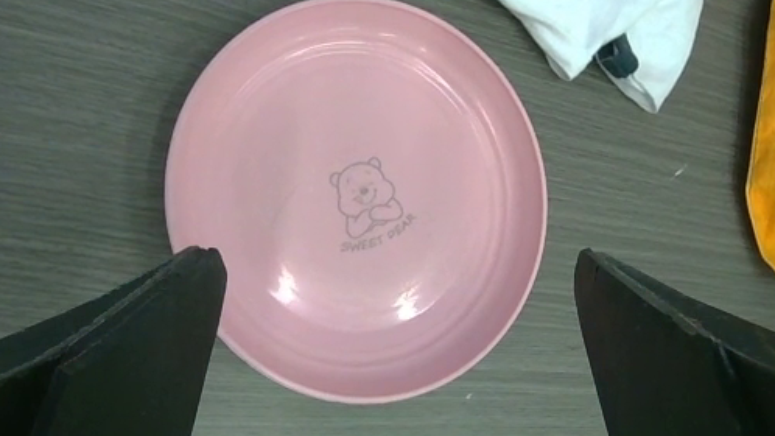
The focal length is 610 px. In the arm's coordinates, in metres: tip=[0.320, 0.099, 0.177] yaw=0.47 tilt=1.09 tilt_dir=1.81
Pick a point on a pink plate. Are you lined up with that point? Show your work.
Pink plate: pixel (355, 158)
Spot straight below the gripper: (262, 273)
Gap right in the picture ≈ 0.046 m
Gap up in the picture ≈ 0.060 m
Picture right, in the arm's axes = (cos(yaw), sin(yaw)) = (cos(0.47), sin(0.47)) = (0.892, 0.453)
Picture up, in the arm's axes = (-sin(yaw), cos(yaw)) = (-0.453, 0.892)
Move = gap right · picture right + gap up · picture up = 0.046 · (0.892, 0.453) + 0.060 · (-0.453, 0.892) = (0.014, 0.074) m
Target = tip + move = (0.320, 0.099) + (0.014, 0.074) = (0.334, 0.173) m
Length of the move = √(0.014² + 0.074²) = 0.075 m
Lined up (within 0.02 m)? 0.075 ≥ 0.02, so no
